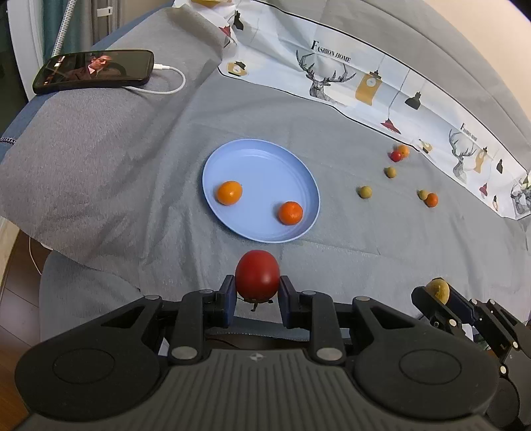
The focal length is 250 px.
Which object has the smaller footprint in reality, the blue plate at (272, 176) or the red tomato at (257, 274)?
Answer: the red tomato
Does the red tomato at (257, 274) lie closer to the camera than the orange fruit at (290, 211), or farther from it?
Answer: closer
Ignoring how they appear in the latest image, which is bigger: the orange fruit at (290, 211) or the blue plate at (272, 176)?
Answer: the blue plate
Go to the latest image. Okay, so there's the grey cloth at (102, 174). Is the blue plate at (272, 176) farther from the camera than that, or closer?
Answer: farther
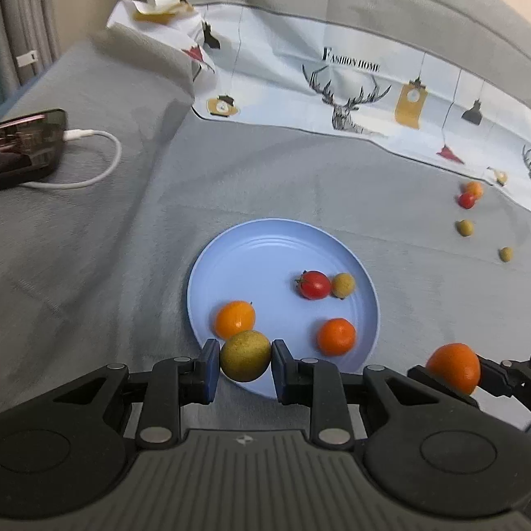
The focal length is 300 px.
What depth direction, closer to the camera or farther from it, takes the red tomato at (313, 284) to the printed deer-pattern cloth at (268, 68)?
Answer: farther
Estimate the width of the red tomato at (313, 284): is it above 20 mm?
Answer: yes
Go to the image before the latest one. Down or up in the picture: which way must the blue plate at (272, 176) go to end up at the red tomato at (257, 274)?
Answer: down
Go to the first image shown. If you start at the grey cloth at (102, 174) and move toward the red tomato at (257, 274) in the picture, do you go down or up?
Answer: down
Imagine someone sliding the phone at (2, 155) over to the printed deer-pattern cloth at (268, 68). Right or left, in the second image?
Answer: right
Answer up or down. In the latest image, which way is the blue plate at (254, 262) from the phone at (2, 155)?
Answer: down
